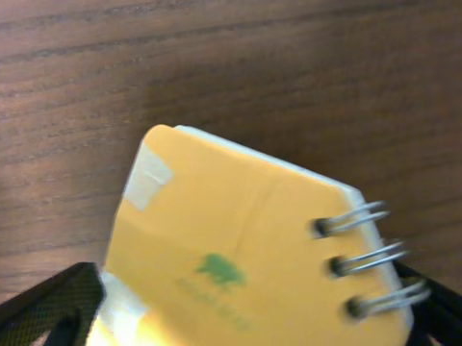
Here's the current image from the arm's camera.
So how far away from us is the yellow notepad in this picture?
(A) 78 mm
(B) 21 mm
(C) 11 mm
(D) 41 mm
(A)
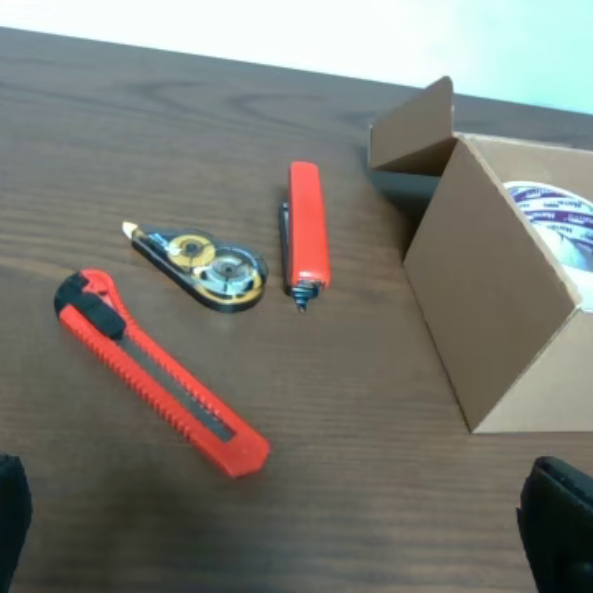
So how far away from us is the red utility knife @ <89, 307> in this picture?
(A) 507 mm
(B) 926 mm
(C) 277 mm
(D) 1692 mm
(C)
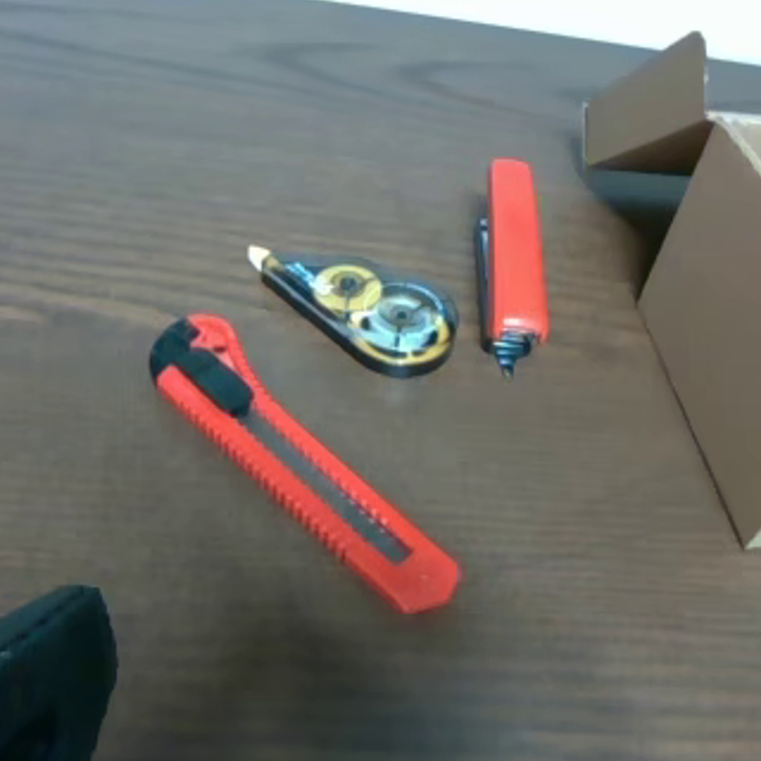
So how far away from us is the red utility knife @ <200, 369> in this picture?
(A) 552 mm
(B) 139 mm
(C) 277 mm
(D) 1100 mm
(C)
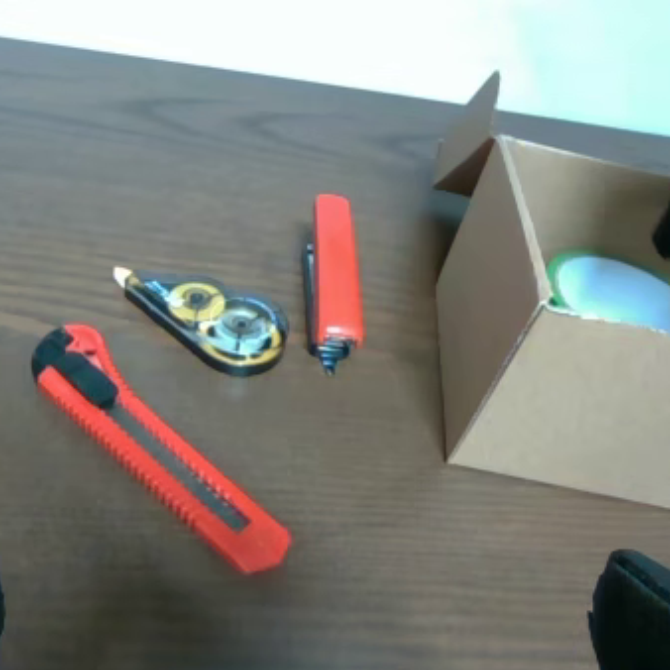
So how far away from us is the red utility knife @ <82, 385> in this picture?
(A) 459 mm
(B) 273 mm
(B)
